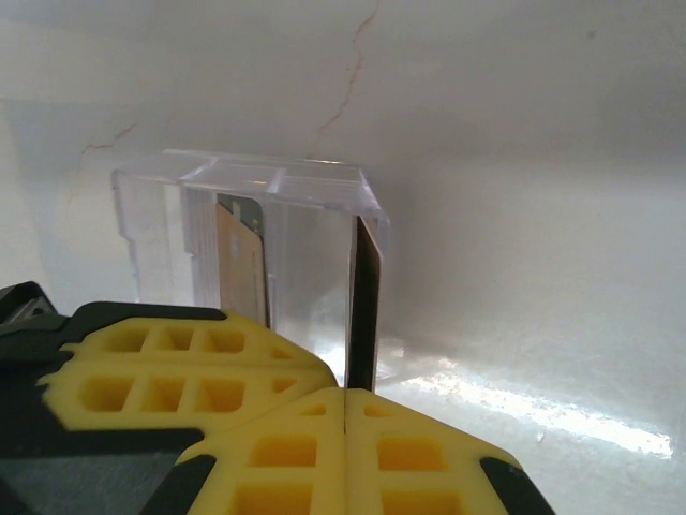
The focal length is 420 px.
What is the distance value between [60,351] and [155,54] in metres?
0.172

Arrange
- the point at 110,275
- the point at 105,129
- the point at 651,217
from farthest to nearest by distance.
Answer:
the point at 110,275 → the point at 105,129 → the point at 651,217

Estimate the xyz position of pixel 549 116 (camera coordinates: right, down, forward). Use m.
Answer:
(0.061, -0.042, 0.123)

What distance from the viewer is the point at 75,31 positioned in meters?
0.248

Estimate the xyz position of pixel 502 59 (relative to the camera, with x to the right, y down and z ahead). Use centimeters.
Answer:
(4.9, -6.0, 12.6)

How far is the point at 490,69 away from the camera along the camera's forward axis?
0.423 feet

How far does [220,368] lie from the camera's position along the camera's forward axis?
0.335 ft

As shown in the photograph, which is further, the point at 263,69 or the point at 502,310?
the point at 263,69

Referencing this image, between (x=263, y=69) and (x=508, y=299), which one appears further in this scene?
(x=263, y=69)

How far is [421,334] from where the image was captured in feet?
0.548

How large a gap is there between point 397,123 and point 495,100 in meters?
0.035

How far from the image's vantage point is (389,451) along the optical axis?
72 mm

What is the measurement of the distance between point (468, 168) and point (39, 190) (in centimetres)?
34.1

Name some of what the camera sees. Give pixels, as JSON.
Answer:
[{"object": "clear plastic box", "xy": [247, 189]}, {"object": "black credit card", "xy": [364, 300]}, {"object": "tan credit card", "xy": [237, 269]}]

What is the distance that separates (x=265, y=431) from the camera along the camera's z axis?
71mm

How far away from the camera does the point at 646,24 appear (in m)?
0.106

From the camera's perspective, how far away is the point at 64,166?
0.975 feet

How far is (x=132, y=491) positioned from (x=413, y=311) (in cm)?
11.4
